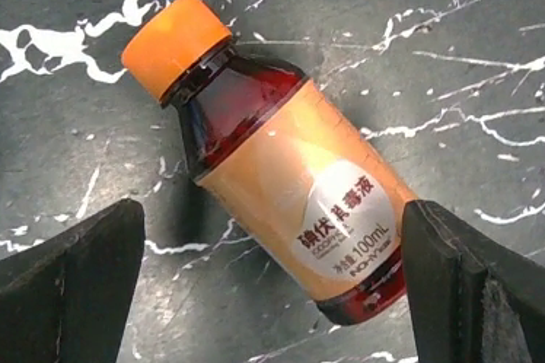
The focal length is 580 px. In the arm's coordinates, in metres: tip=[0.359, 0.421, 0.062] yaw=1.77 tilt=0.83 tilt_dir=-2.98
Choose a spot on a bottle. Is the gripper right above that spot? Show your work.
Bottle: pixel (270, 146)
Where the gripper would land: (271, 208)
Offset right in the image ≈ 0.000 m
Offset up in the image ≈ 0.016 m
Image right, in the arm's axes = (cos(yaw), sin(yaw)) = (cos(1.77), sin(1.77)) = (-0.198, 0.980)
Image up, in the arm's axes = (-sin(yaw), cos(yaw)) = (-0.980, -0.198)
Move = offset right × image right + offset up × image up = 0.000 × (-0.198, 0.980) + 0.016 × (-0.980, -0.198) = (-0.016, -0.003) m
New position = tip + move = (0.359, 0.421) + (-0.016, -0.003) = (0.343, 0.418) m
Length of the move = √((-0.016)² + (-0.003)²) = 0.016 m
Lined up (within 0.02 m)? 0.016 < 0.02, so yes
